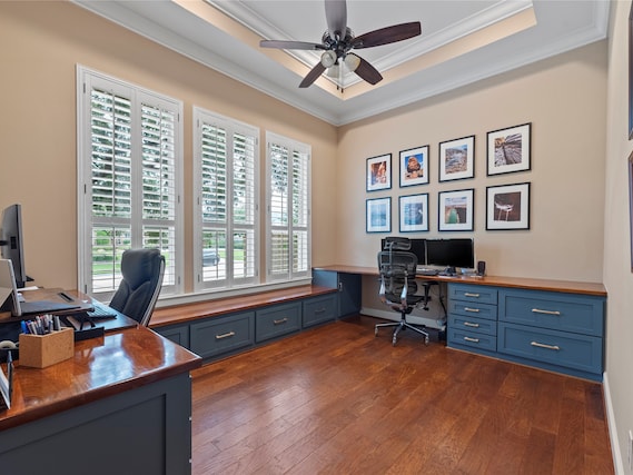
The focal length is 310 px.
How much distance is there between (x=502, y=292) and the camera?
126 inches

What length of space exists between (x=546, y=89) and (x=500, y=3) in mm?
1013

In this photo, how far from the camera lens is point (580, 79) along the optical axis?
328 centimetres

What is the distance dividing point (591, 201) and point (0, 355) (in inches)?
174

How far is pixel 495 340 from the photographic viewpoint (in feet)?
10.6

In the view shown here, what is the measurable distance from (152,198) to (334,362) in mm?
2398

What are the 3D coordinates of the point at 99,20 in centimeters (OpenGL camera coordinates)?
(-192, 192, -267)

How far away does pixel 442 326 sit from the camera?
4.00 m

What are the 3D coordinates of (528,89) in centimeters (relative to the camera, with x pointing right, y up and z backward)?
(234, 164, -358)

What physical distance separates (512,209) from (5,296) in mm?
4266

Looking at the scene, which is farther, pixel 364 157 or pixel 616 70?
pixel 364 157

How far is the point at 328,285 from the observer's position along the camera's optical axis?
460 centimetres

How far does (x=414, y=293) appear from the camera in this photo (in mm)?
3835

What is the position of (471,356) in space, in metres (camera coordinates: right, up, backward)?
(1.58, -1.22, -3.30)

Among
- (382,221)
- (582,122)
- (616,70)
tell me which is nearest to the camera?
(616,70)

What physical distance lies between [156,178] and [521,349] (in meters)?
3.90

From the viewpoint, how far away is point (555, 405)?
238 cm

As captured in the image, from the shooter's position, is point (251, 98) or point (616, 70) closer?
point (616, 70)

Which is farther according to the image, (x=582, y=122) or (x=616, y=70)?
(x=582, y=122)

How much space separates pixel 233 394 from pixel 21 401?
1.81 meters

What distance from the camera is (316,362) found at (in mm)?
3074

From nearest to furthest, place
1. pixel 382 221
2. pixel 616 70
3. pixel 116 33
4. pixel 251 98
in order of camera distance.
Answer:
pixel 616 70, pixel 116 33, pixel 251 98, pixel 382 221

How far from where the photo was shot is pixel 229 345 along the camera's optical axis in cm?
313
